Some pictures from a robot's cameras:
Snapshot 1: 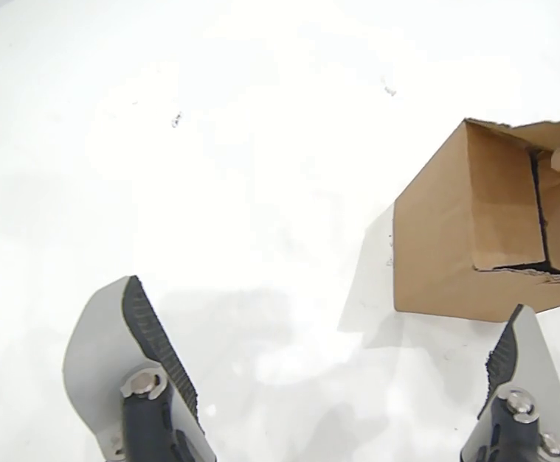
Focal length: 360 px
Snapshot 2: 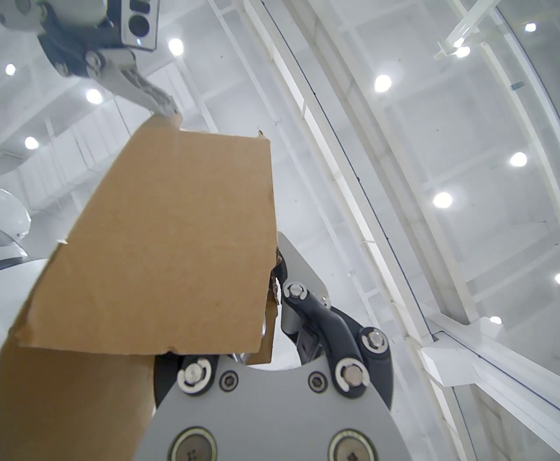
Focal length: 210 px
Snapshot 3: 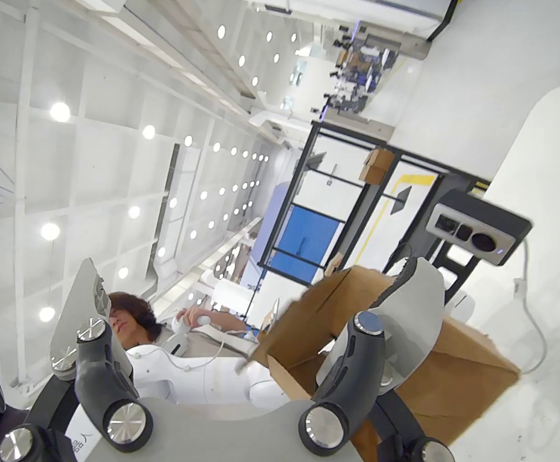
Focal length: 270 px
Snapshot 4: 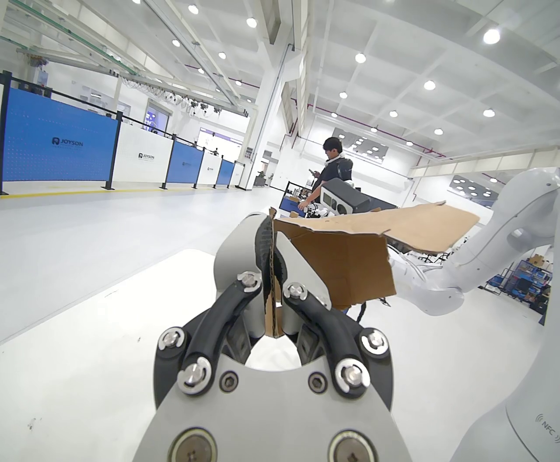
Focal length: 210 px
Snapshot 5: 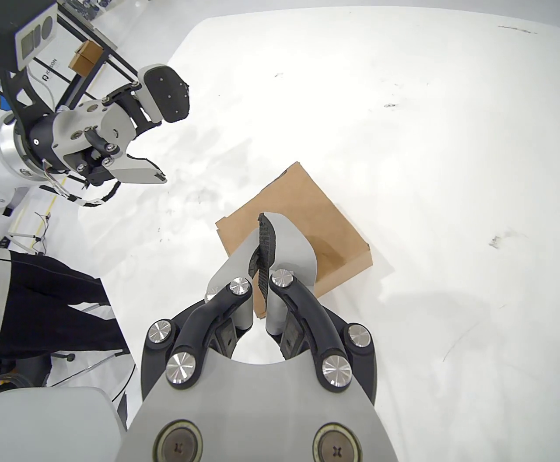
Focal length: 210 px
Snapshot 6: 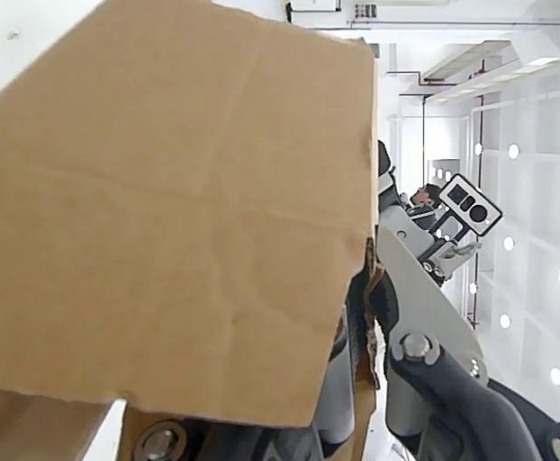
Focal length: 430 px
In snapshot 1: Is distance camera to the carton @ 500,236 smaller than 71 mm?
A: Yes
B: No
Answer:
B
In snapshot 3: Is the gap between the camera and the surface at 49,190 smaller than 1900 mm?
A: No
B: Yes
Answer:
A
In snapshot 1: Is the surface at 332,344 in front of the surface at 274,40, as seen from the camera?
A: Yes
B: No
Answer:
A
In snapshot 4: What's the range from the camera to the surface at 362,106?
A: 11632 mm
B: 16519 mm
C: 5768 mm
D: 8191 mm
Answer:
C
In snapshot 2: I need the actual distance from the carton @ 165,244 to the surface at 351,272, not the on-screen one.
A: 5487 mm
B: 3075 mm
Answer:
A
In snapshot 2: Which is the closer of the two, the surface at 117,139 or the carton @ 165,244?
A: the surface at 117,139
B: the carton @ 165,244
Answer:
B
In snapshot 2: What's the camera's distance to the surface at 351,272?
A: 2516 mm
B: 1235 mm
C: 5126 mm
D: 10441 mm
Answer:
C
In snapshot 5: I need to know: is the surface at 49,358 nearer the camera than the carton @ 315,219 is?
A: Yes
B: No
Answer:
B
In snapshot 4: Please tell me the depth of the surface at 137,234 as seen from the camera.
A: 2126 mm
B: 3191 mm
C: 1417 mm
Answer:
A
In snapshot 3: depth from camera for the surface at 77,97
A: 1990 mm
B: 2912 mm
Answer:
B
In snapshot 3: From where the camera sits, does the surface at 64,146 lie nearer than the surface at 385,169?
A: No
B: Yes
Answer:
A
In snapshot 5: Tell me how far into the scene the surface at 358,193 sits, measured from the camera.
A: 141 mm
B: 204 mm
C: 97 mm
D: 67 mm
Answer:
B
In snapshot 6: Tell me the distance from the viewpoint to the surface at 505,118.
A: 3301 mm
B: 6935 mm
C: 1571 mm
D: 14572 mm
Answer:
B
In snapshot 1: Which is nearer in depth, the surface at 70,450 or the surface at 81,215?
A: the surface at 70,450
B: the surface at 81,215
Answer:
A
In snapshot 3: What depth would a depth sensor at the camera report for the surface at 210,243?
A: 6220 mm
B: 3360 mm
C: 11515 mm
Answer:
A
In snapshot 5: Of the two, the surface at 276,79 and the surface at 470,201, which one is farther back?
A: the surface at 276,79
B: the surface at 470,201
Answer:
A
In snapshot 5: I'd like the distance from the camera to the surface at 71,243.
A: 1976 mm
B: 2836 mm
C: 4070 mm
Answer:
A
